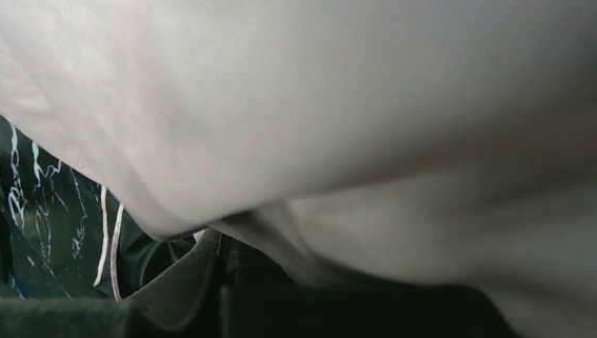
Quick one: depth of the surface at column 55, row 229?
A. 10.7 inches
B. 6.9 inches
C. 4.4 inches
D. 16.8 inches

A

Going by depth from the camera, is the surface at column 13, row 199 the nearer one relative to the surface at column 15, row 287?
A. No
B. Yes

B

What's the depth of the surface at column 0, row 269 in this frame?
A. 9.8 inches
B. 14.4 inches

B

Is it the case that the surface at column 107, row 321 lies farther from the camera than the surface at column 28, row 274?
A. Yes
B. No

B

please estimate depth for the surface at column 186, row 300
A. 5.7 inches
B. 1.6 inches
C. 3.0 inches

C

